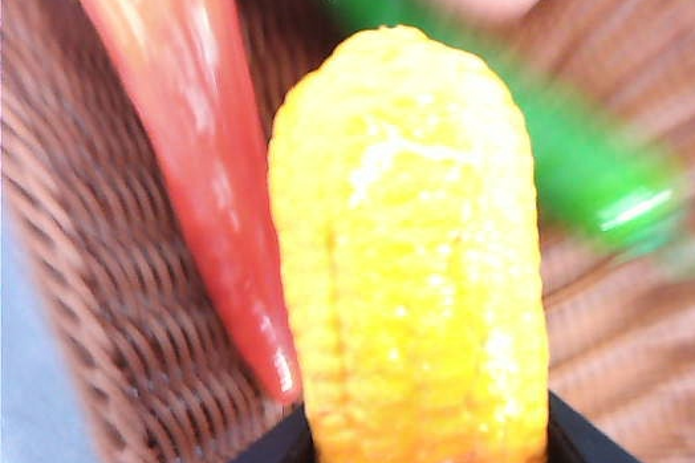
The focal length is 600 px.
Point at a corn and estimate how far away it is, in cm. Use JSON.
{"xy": [402, 170], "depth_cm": 9.0}
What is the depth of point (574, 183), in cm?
19.1
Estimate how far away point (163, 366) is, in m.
0.172
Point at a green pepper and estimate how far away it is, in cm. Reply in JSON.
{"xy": [602, 183], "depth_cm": 18.9}
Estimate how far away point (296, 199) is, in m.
0.096
